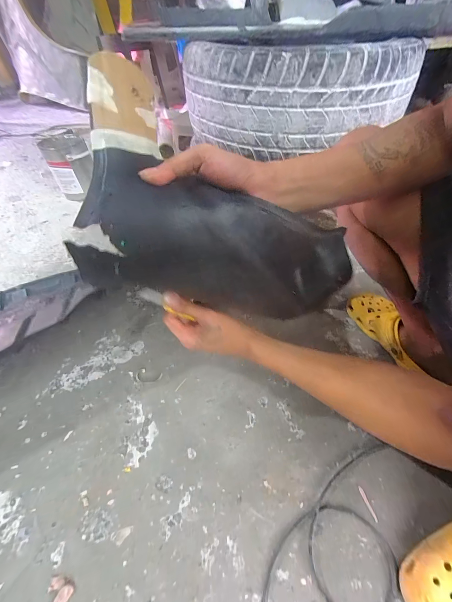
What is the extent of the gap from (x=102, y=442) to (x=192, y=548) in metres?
0.233

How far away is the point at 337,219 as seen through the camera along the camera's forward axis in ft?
1.232

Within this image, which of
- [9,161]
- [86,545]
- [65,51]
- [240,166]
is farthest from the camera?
[65,51]

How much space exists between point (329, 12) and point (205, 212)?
5.799 ft

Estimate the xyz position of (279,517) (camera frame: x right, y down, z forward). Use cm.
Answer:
(8.7, 33.7, 41.4)

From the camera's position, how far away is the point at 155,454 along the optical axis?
1.595 ft

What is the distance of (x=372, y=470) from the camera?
44.0 centimetres

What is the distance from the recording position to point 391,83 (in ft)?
1.582

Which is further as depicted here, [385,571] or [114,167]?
[385,571]

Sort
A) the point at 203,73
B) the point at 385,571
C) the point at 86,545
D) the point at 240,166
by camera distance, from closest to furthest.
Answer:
the point at 240,166, the point at 385,571, the point at 86,545, the point at 203,73

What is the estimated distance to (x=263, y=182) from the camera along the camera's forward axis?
9.76 inches

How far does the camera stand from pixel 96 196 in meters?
0.238

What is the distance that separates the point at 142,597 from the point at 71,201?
118.3 centimetres

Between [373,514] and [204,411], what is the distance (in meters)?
0.320

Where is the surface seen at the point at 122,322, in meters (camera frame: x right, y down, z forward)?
(-0.260, 0.051, 0.672)

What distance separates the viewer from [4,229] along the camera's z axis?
0.970 m

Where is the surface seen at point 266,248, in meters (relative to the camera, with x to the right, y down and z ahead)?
(0.043, -0.056, 0.256)

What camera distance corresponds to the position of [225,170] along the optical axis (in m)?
0.240

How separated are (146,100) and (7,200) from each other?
1.204 metres

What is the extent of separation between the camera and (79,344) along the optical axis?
2.089 feet

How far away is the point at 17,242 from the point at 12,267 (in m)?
0.138

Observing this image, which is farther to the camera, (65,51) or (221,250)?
(65,51)
